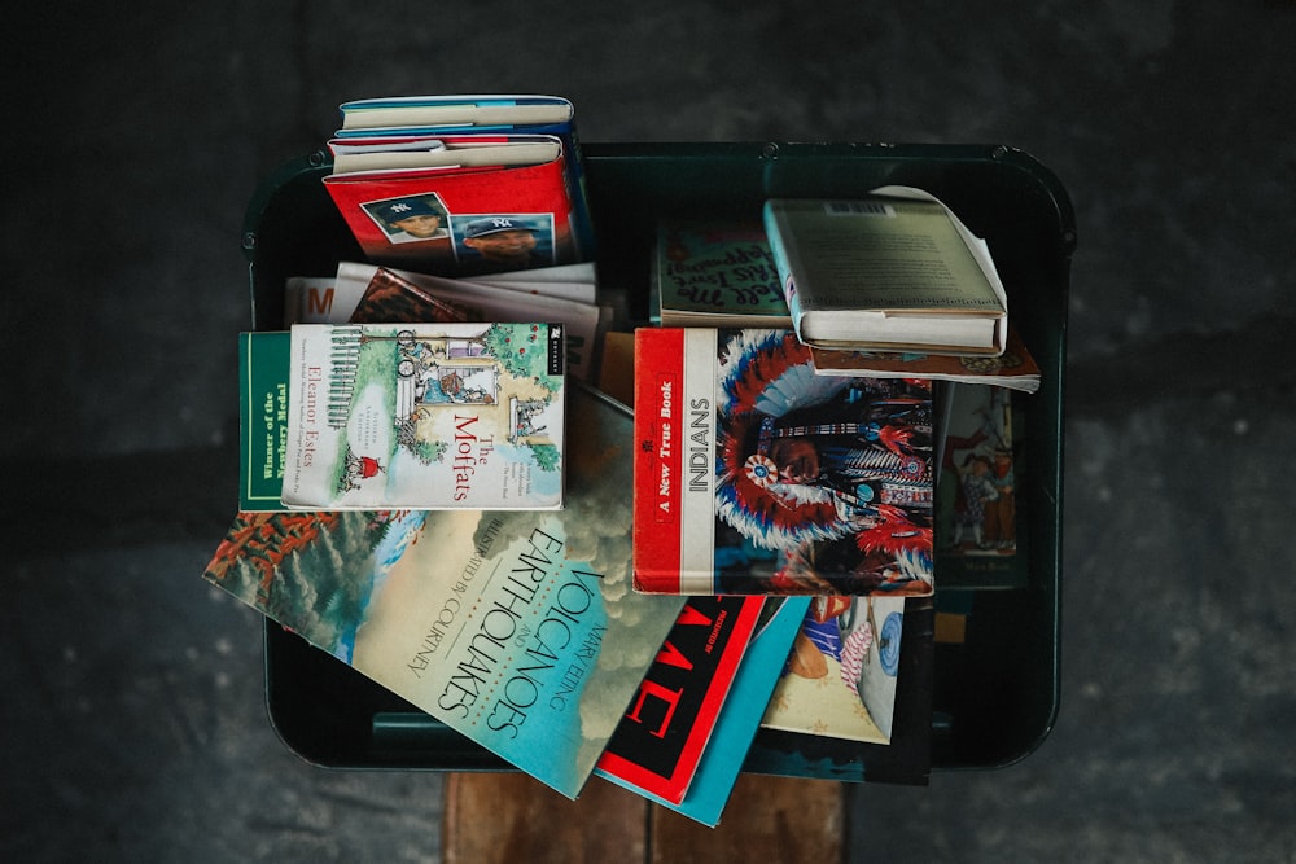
### Depth estimate for the book with red cover at top at x=776, y=470, please. No need to be exact.
~36 inches

### Q: distance between the book at x=476, y=606 and the spot at x=338, y=705? No need to be exact.
~6 inches

### How far is it from the book with red cover at top at x=776, y=470 over to the green book cover at x=262, y=419? No need to be exact.
~14 inches

